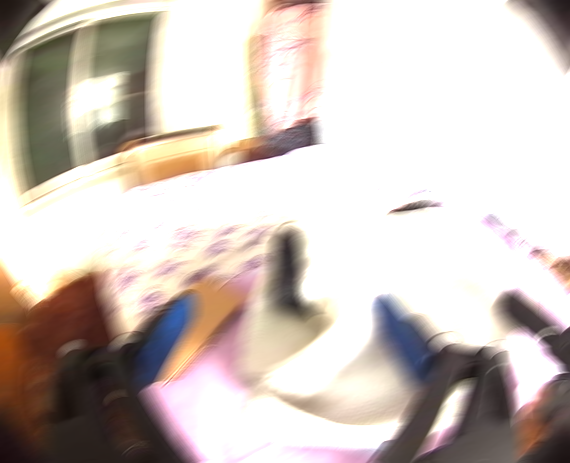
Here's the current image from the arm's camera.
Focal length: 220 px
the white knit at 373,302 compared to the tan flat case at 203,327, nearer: the white knit
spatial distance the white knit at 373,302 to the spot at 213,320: 22 cm
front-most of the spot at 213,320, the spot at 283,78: the spot at 213,320
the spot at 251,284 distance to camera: 34 cm
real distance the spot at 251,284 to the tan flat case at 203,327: 11 cm
